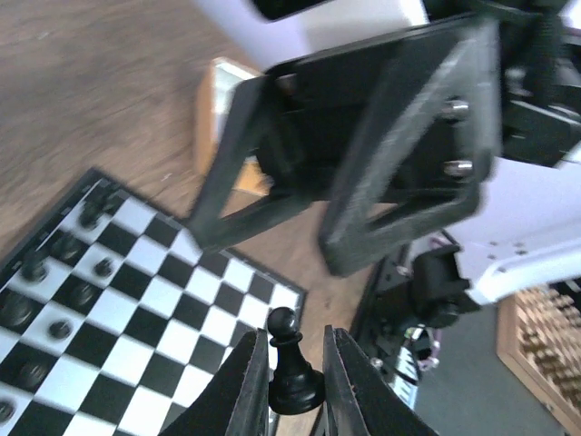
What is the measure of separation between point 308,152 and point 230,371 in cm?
11.9

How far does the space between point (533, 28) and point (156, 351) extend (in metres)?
0.351

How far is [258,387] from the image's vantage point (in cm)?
6.5

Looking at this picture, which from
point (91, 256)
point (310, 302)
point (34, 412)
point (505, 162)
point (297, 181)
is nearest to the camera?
point (297, 181)

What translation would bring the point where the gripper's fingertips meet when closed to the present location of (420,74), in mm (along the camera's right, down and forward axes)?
(36, -77, 7)

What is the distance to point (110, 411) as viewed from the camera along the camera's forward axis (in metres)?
0.277

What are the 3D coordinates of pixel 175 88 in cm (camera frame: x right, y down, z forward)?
(-17.1, -19.1, 51.1)

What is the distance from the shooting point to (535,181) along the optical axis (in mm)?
643

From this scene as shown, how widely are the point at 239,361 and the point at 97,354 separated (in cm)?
27.8

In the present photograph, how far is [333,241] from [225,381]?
40 mm

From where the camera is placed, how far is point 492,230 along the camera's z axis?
2.407ft

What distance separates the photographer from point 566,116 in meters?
0.192

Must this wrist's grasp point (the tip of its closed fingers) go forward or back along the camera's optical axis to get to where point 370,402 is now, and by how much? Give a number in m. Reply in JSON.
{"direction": "back", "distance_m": 0.038}

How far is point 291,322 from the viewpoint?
90 mm

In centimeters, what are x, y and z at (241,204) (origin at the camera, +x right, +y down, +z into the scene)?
(-7.0, -2.2, 48.1)

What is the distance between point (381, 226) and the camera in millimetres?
102

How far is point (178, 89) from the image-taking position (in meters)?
0.514

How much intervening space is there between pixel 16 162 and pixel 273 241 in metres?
0.292

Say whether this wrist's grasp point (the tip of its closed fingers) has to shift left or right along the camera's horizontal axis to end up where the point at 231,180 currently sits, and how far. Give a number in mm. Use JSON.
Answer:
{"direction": "left", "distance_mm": 24}

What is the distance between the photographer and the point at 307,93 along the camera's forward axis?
0.148m

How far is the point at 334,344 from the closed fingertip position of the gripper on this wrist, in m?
0.019

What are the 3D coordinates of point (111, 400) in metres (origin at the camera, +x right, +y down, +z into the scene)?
(-0.146, 0.143, 0.281)

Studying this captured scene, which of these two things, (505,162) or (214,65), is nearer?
(214,65)

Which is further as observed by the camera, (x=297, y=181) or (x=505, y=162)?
(x=505, y=162)

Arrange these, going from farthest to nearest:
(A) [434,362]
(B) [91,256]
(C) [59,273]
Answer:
1. (A) [434,362]
2. (B) [91,256]
3. (C) [59,273]

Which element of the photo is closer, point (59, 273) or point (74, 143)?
point (59, 273)

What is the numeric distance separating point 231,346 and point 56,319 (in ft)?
0.515
